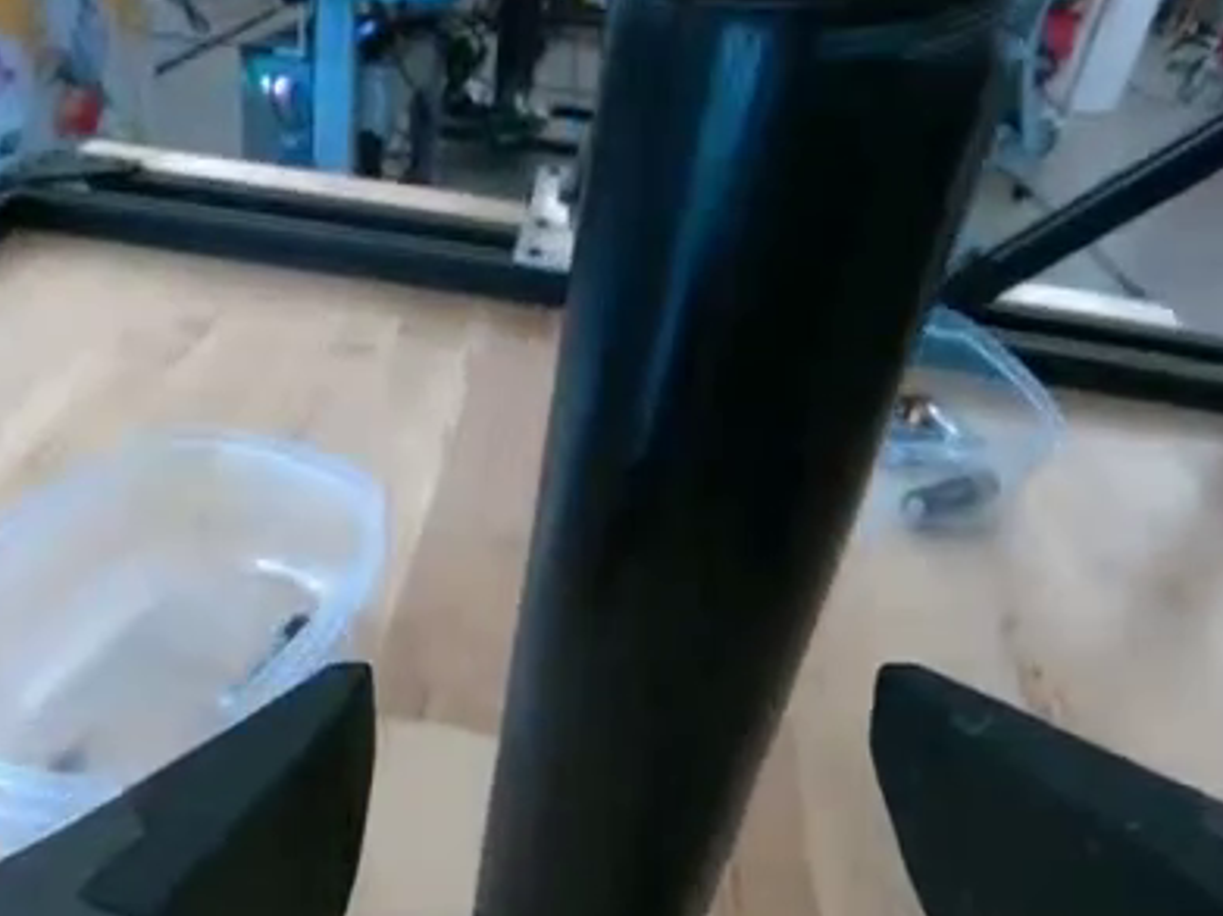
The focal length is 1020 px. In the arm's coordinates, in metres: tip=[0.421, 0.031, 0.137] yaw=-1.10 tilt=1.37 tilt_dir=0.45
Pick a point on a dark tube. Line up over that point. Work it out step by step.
Dark tube: pixel (796, 89)
Where the gripper would land: (623, 705)
Gap right in the picture ≈ 0.004 m
Gap up in the picture ≈ 0.004 m
Picture right, in the arm's axes = (cos(yaw), sin(yaw)) = (cos(-1.10), sin(-1.10)) = (0.454, -0.891)
Picture up, in the arm's axes = (-sin(yaw), cos(yaw)) = (0.891, 0.454)
Move = gap right * picture right + gap up * picture up = 0.004 * (0.454, -0.891) + 0.004 * (0.891, 0.454) = (0.005, -0.002) m
New position = tip + move = (0.421, 0.031) + (0.005, -0.002) = (0.426, 0.029) m
Length of the move = sqrt(0.005^2 + (-0.002)^2) = 0.005 m
Lined up already (within 0.02 m)? 0.005 < 0.02, so yes
